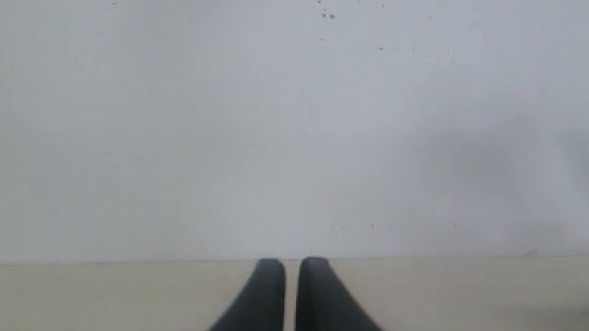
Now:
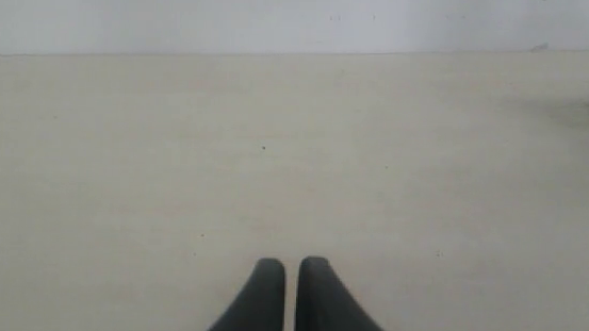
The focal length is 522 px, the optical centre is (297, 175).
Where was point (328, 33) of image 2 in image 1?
[333, 238]
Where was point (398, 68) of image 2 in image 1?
[400, 272]
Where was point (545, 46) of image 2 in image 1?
[537, 251]
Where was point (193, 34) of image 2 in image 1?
[208, 239]
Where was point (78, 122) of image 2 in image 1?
[93, 330]
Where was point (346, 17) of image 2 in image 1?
[349, 224]
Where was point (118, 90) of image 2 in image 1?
[135, 295]
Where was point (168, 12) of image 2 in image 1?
[187, 220]
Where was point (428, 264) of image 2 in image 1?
out of view
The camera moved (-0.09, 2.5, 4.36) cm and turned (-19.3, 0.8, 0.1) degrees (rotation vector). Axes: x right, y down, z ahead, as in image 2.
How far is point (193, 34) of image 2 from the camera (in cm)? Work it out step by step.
Match in image 1: (208, 239)
Lens distortion: small
With the camera's turn undone = (208, 239) rotated by (19.3, -0.8, -0.1) degrees = (199, 61)
Shift in y = 61 − 34 = 27 px
Pixels from centre = 61 − 175 = -114 px
Depth = (focal length × move down − pixels from centre × move ahead) / shift = (522 × 2.5 − (-114) × 4.36) / 27 = (1305 − (-497.04)) / 27 = 1802.04 / 27 = 66.7 cm
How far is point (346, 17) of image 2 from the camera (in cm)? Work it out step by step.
Match in image 1: (349, 224)
Lens distortion: small
With the camera's turn undone = (349, 224) rotated by (19.3, -0.8, -0.1) degrees = (343, 45)
Shift in y = 45 − 17 = 28 px
Pixels from centre = 45 − 175 = -130 px
Depth = (focal length × move down − pixels from centre × move ahead) / shift = (522 × 2.5 − (-130) × 4.36) / 28 = (1305 − (-566.8)) / 28 = 1871.8 / 28 = 66.8 cm
